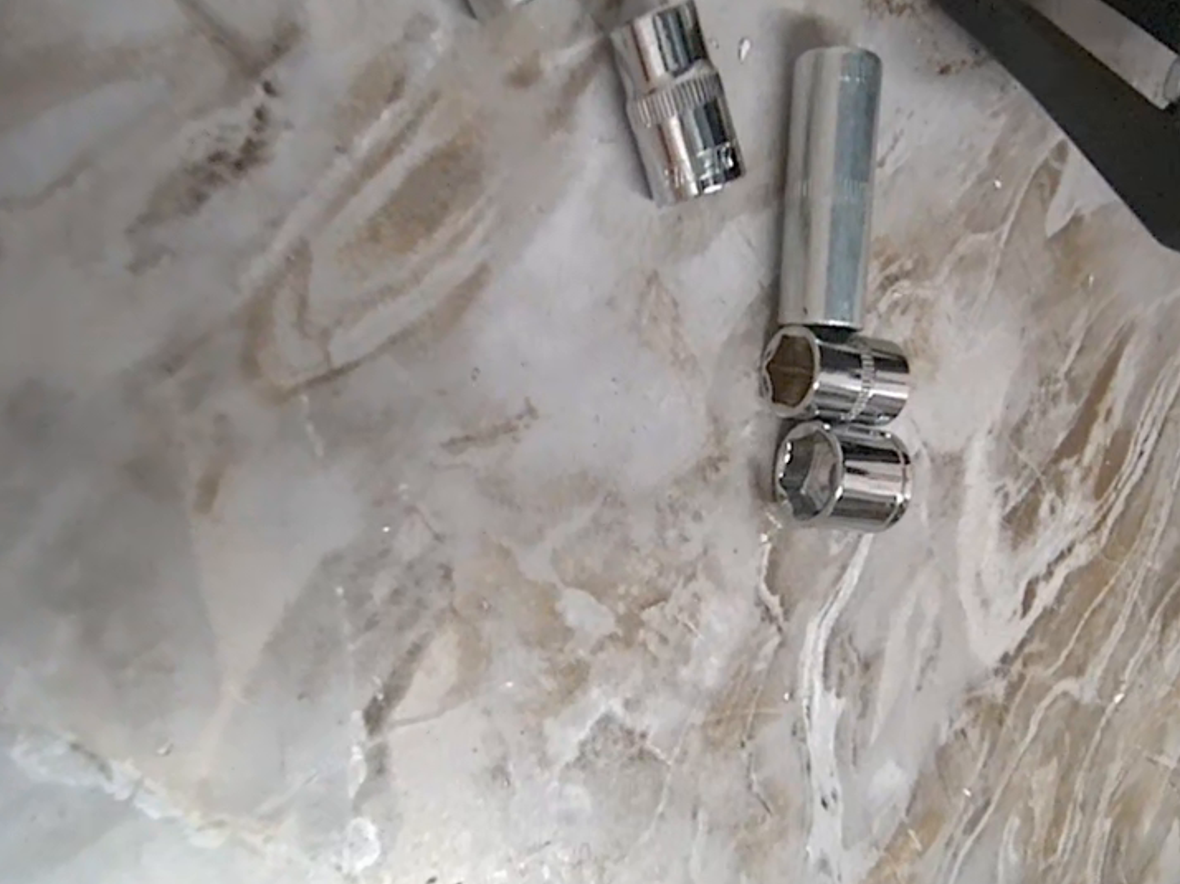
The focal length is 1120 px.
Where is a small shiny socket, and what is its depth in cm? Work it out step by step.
Location: (843, 475)
Endpoints: (773, 469), (910, 478)
Apparent span = sqrt((910 - 773)^2 + (478 - 469)^2) = 137 px
Real span: about 2.6 cm
Distance = focal length * real span / apparent span = 1120 * 2.6 / 137 = 21.3 cm
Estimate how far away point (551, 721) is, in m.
0.199
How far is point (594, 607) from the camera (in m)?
0.201
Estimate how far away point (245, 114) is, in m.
0.161
